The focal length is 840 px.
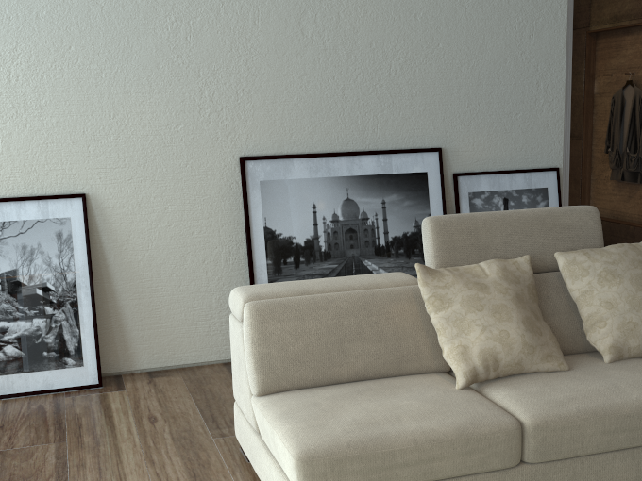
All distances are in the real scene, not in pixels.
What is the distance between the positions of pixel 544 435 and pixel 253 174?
234 centimetres

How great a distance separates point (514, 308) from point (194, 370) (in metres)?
2.05

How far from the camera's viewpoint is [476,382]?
2.99 meters

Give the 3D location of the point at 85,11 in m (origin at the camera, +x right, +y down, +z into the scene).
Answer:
(-1.17, -1.13, 4.19)

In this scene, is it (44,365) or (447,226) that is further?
(44,365)

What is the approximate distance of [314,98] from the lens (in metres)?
4.60

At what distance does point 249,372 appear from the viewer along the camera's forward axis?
9.83 feet

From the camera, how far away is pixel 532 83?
4992 mm

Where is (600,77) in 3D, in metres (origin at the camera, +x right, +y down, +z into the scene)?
(2.56, -1.48, 7.76)

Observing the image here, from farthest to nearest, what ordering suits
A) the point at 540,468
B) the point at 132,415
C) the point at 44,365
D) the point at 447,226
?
the point at 44,365
the point at 132,415
the point at 447,226
the point at 540,468

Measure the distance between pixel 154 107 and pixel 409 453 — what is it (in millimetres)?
2508

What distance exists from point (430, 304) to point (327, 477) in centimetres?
86

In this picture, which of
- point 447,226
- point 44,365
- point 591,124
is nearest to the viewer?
point 447,226

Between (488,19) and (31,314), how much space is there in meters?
2.99

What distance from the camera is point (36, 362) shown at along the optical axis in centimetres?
419

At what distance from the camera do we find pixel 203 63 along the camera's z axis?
4395 millimetres

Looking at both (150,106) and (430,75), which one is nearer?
(150,106)

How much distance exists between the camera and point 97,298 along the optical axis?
14.4 ft

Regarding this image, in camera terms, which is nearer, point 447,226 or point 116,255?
point 447,226

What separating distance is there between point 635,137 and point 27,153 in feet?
17.0

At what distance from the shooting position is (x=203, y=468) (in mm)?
3259

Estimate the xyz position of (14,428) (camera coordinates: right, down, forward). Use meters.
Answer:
(-1.38, 0.85, 3.73)

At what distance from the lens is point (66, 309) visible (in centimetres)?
424
